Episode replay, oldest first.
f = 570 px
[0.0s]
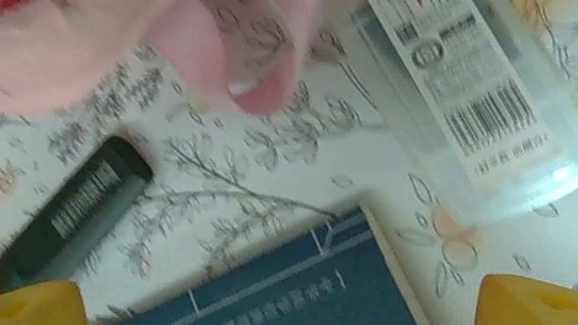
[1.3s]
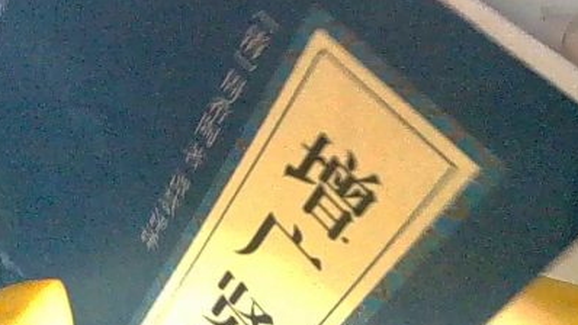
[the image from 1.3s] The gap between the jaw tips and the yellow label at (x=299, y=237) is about 0.5 inches.
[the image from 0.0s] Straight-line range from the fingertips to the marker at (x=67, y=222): 5.3 inches.
